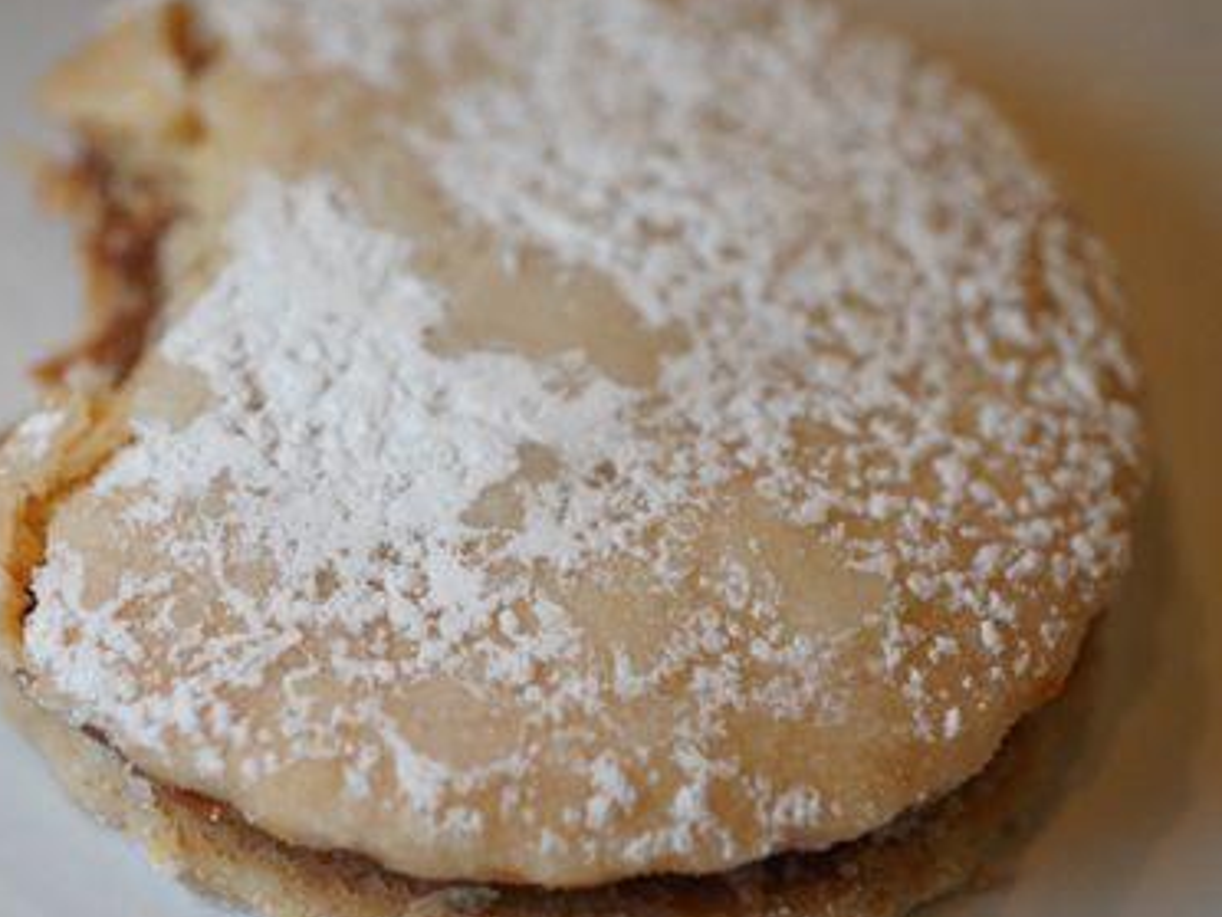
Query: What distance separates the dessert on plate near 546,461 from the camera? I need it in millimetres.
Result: 171 millimetres or so.
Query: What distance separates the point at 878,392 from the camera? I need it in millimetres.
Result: 178 millimetres or so.
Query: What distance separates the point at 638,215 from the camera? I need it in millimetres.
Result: 188 millimetres or so.
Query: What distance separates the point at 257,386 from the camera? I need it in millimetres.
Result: 176 millimetres or so.
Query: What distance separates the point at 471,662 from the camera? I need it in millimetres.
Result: 162 millimetres or so.
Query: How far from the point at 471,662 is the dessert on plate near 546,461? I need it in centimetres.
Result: My estimate is 1.5 centimetres.
